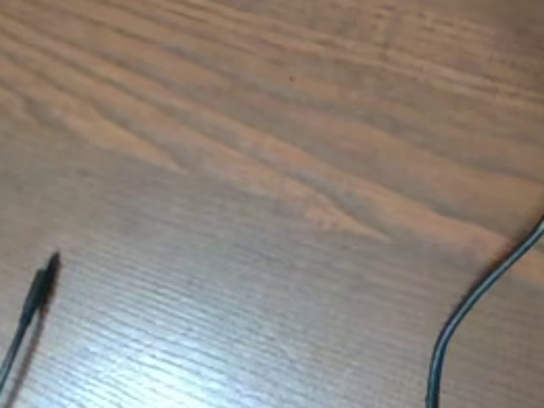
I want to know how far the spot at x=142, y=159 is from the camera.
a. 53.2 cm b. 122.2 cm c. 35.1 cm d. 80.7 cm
c
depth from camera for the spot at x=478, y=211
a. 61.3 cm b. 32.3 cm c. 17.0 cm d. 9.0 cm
b
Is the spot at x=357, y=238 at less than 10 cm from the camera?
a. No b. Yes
a
